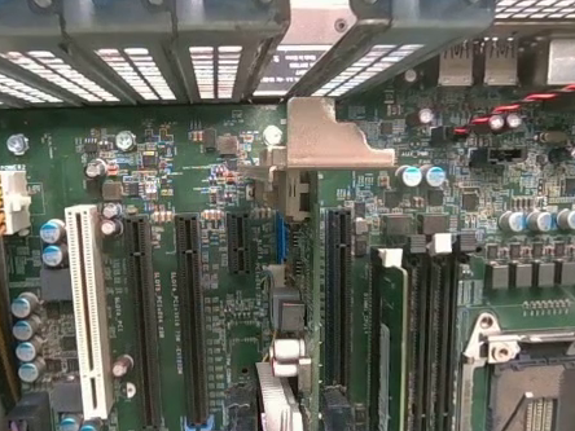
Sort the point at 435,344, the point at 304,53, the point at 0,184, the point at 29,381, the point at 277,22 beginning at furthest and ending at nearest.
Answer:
the point at 435,344, the point at 29,381, the point at 0,184, the point at 304,53, the point at 277,22

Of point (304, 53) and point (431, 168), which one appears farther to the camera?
point (431, 168)

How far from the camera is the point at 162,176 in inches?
8.01

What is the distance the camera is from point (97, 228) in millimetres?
195

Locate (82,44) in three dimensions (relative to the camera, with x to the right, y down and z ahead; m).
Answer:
(-0.041, -0.034, 0.101)

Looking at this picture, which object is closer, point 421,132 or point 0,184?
point 0,184

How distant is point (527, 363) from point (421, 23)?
0.183 meters

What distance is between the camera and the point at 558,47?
7.57 inches

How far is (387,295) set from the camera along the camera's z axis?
0.666ft

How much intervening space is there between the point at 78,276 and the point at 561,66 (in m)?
0.194

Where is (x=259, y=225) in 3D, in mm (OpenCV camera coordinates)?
(-12, 4, 211)

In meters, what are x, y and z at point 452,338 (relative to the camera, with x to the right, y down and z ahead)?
(0.072, 0.054, 0.223)

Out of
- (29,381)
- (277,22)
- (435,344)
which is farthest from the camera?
(435,344)

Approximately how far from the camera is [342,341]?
215 millimetres

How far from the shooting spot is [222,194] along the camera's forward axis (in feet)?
0.680

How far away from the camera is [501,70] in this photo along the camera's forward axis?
8.01 inches

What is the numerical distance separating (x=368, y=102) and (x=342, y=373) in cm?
11.4

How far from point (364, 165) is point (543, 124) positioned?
0.132 meters

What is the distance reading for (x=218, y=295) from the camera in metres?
0.211

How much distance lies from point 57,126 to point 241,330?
110 mm

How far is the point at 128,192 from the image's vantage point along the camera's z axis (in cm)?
20.2
